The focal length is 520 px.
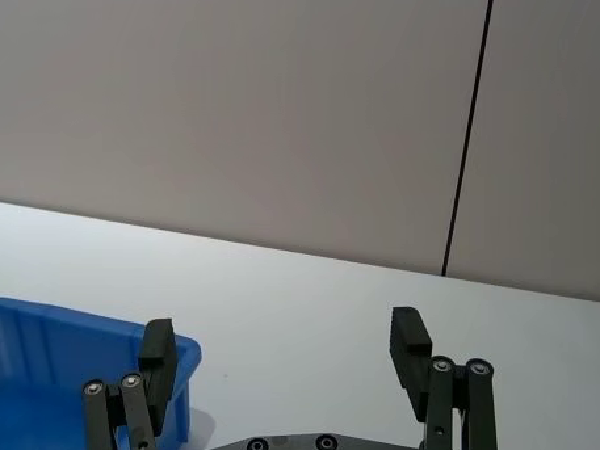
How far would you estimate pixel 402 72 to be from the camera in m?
0.51

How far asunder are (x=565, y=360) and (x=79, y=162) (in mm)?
575

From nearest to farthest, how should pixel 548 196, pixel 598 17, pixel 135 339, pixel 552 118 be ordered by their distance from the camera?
pixel 135 339, pixel 598 17, pixel 552 118, pixel 548 196

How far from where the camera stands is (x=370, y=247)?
1.955 ft

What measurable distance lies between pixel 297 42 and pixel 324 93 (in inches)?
2.32

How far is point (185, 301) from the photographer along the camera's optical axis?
1.684 feet

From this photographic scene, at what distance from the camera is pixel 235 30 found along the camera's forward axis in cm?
52.7

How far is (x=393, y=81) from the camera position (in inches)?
20.13

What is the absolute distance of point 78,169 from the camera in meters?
0.65

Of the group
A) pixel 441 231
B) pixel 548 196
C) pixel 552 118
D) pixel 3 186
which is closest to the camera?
pixel 552 118

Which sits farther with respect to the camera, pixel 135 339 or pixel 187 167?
pixel 187 167

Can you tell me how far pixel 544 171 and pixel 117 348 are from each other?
42.0cm

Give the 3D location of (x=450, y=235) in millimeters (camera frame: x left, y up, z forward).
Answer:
(-162, -11, 568)

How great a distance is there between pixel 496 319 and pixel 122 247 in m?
0.41

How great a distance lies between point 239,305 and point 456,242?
9.52 inches

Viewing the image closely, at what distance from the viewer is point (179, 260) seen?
577 mm

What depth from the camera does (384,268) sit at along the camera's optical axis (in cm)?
58.4

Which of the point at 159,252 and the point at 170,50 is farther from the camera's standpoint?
the point at 159,252

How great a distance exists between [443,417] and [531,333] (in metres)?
0.41

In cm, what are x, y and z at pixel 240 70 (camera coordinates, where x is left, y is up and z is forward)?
(6.3, 16.6, 54.4)

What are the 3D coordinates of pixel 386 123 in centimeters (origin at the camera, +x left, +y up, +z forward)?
(-8.8, 10.4, 53.1)

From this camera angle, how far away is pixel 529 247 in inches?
21.67

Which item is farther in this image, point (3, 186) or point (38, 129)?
point (3, 186)
